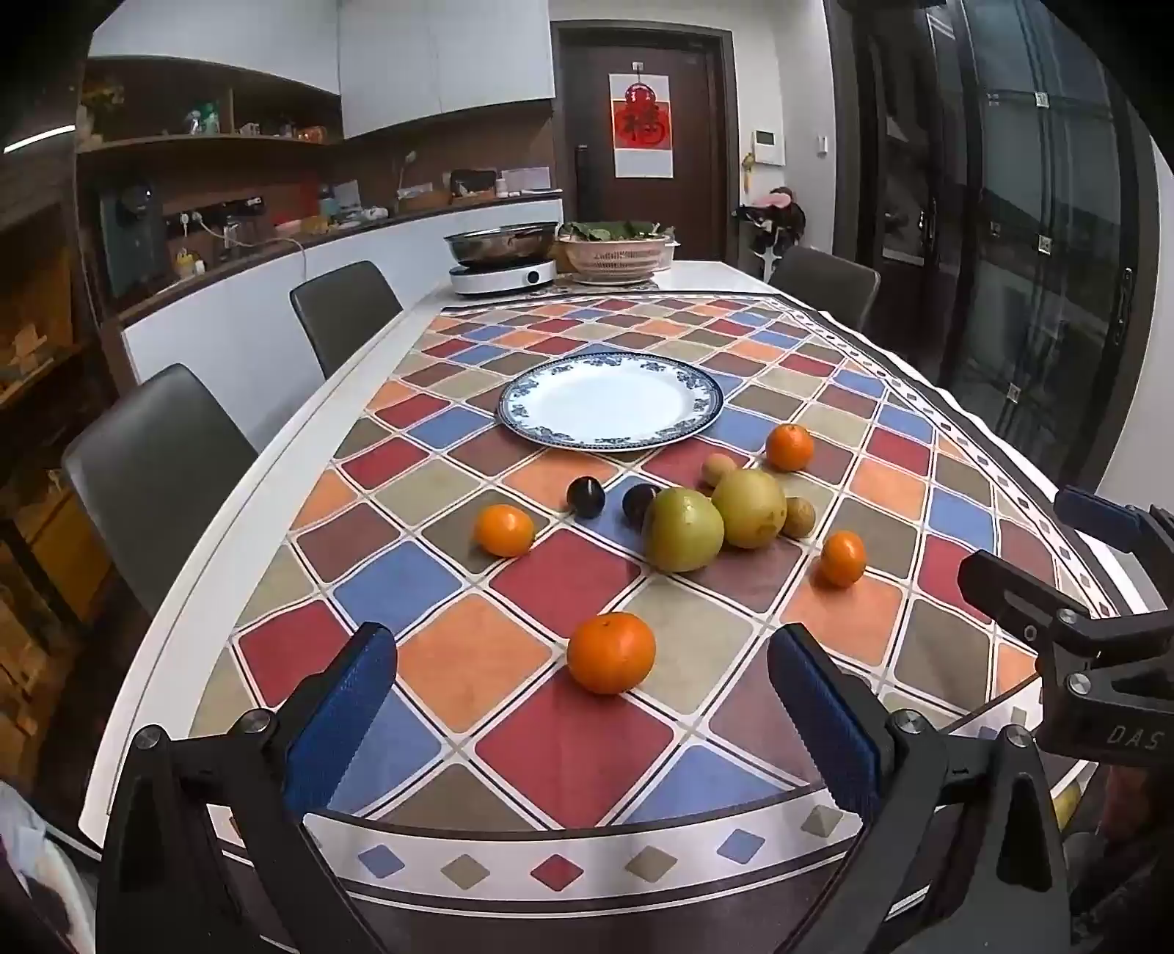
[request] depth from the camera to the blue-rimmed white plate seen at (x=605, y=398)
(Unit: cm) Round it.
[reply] 45
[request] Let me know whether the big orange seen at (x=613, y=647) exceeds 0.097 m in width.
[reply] no
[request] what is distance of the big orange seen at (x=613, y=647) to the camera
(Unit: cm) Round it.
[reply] 19
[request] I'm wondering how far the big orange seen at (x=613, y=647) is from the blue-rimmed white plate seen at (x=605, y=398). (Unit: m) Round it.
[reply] 0.31
